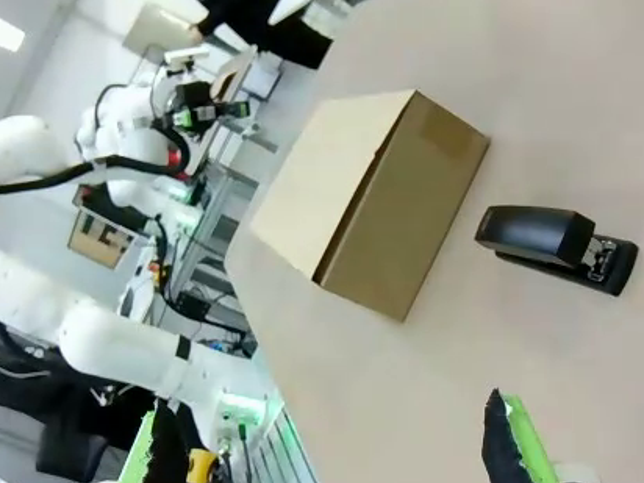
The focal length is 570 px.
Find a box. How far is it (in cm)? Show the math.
Position in the image: (364, 196)
Edges: (320, 284), (416, 93)
Size in pixels = sqrt((416 - 320)^2 + (284 - 93)^2) = 214 px
Actual size ≈ 17.7 cm
Distance from the camera = focal length * actual size / size in pixels = 570 * 17.7 / 214 = 47.1 cm
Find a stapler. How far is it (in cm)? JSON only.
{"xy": [549, 239], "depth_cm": 30.4}
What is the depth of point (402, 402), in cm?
44.9
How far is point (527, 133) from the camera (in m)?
0.44
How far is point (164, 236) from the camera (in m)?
2.69
